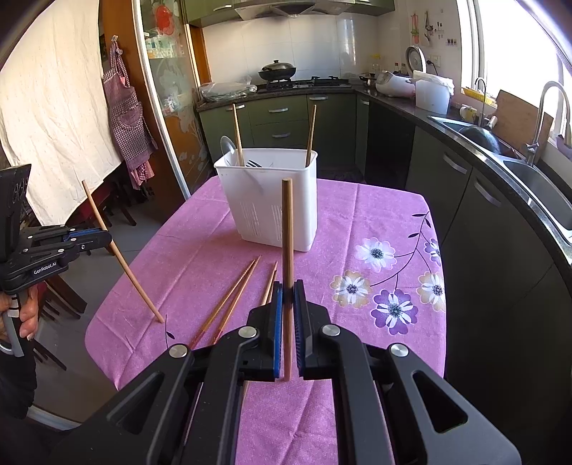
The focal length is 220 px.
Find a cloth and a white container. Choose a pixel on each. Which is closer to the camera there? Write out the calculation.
Cloth: pixel (376, 234), depth ≈ 37.6 cm
White container: pixel (253, 191), depth ≈ 30.4 cm
Compare the depths: 30.4 < 37.6
Closer to the camera: white container
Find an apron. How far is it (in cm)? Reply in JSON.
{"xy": [134, 141], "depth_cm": 101.5}
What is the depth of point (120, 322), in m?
0.290
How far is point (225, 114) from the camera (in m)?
1.520
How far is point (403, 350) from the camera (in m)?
0.066
